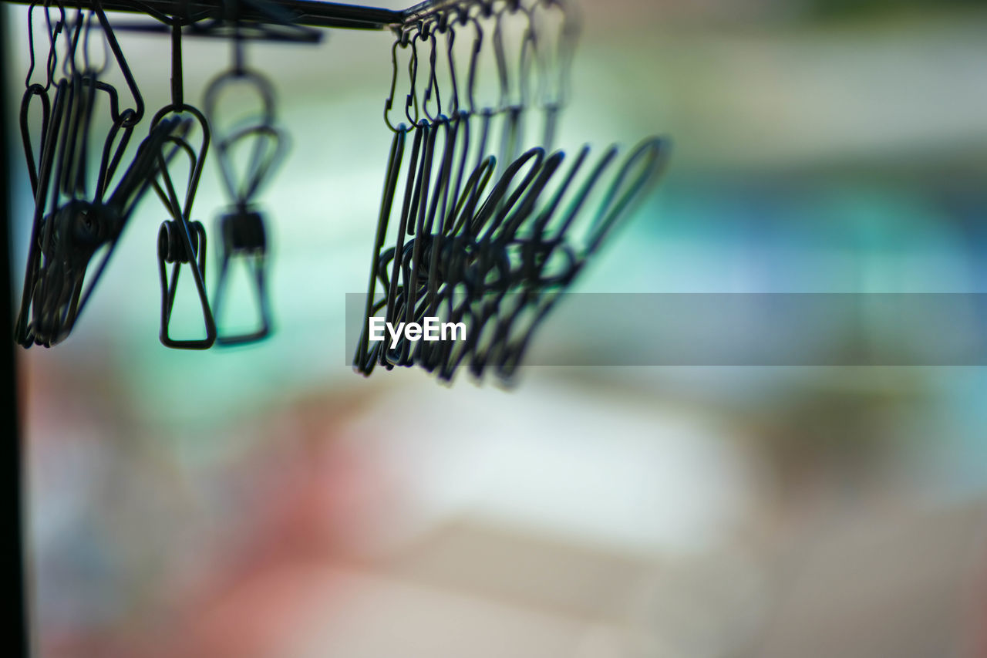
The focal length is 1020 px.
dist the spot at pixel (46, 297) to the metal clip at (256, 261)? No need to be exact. As the crow flies, the spot at pixel (46, 297) to the metal clip at (256, 261) is 60mm.
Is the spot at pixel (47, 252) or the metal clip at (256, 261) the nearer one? In the depth comparison of the spot at pixel (47, 252) and the metal clip at (256, 261), the closer one is the spot at pixel (47, 252).
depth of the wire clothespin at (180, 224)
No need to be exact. The camera sees the wire clothespin at (180, 224) at a depth of 240mm.
